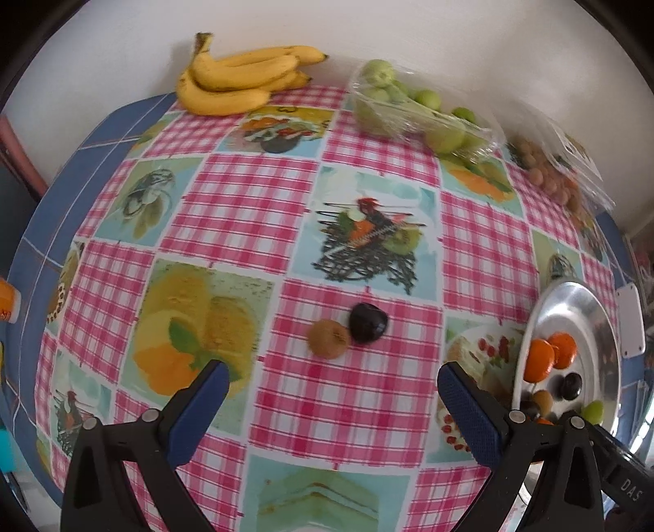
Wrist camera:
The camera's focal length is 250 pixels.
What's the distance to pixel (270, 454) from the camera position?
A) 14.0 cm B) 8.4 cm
A
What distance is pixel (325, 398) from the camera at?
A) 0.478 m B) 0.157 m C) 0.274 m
B
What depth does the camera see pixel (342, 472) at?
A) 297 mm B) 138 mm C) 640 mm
B
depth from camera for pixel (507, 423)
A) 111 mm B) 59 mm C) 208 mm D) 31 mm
B
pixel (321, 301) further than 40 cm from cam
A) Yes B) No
B
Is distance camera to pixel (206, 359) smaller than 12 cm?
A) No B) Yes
A
